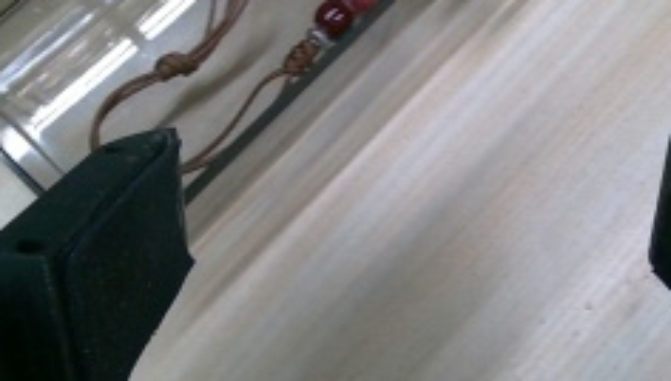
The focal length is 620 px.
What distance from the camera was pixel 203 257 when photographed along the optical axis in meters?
0.138

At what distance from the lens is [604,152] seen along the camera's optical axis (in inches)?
5.53

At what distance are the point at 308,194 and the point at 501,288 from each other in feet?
0.158

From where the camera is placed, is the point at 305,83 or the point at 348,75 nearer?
the point at 305,83

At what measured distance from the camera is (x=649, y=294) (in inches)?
5.30

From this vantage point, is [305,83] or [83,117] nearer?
[305,83]

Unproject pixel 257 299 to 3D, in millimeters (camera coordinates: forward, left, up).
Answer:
(137, 17, -24)

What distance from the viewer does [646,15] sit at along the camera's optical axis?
0.146 m

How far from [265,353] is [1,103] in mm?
82

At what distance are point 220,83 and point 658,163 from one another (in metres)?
0.104

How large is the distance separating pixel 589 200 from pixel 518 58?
0.038 meters

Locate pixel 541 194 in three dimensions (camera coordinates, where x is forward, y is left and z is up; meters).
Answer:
(0.140, -0.048, -0.001)

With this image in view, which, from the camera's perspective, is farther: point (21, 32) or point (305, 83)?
point (21, 32)

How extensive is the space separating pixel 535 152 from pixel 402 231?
0.120ft

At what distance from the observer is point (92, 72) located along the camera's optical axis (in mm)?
144

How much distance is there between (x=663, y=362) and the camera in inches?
5.20

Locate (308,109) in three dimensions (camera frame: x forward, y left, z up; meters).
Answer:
(0.143, 0.006, 0.019)

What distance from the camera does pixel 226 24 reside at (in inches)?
5.39

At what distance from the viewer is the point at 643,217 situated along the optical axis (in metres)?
0.138

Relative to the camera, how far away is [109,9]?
0.480 feet
